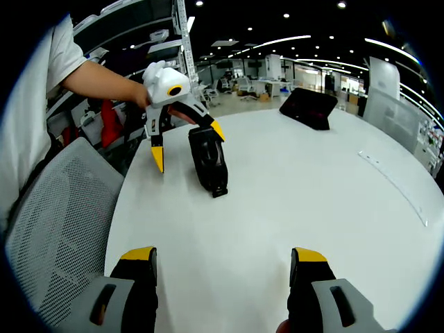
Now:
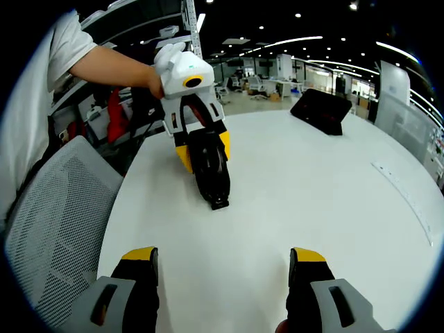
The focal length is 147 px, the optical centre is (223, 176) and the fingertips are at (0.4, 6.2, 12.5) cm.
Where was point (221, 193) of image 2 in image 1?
[220, 183]
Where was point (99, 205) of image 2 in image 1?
[102, 203]
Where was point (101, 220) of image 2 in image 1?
[104, 218]
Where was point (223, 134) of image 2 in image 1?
[218, 131]
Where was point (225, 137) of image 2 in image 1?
[221, 134]
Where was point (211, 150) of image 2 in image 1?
[211, 144]
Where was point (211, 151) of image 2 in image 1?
[210, 145]
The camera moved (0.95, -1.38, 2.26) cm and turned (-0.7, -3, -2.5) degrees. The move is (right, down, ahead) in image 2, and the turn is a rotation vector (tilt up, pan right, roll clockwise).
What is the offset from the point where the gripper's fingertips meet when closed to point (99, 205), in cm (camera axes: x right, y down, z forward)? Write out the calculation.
Same point in image 1: (102, 203)
Lens distortion: too large to triangulate
Depth ≈ 20.7 cm
Right of the camera ≈ -24.2 cm
Down from the camera ≈ 5.5 cm
From the fingertips = (right, down, depth) - fingertips = (-24.2, 5.5, 20.7) - (0.4, 6.2, 12.5) = (-24.6, -0.7, 8.2) cm
Would closing now pinch that exact spot? no
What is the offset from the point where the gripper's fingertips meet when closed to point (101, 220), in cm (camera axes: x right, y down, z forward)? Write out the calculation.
Same point in image 1: (104, 218)
Lens distortion: too large to triangulate
Depth ≈ 19.7 cm
Right of the camera ≈ -23.0 cm
Down from the camera ≈ 8.4 cm
From the fingertips = (right, down, depth) - fingertips = (-23.0, 8.4, 19.7) - (0.4, 6.2, 12.5) = (-23.4, 2.2, 7.2) cm
Would closing now pinch that exact spot? no
